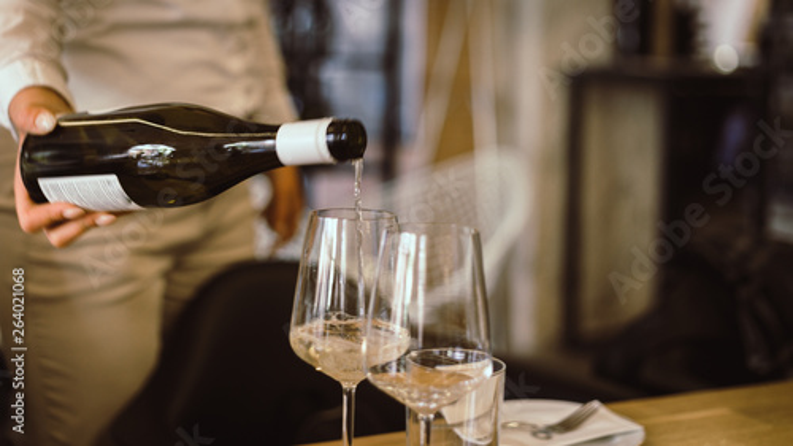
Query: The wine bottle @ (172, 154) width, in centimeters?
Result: 9.0 centimeters.
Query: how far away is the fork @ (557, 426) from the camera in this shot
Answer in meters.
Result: 1.185 meters.
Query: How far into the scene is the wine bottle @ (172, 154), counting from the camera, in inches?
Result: 46.4 inches.
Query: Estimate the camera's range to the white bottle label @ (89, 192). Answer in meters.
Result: 1.168 meters.
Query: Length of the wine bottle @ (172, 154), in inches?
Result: 12.1 inches.
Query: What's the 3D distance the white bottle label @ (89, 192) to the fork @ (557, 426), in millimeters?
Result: 460 millimeters.
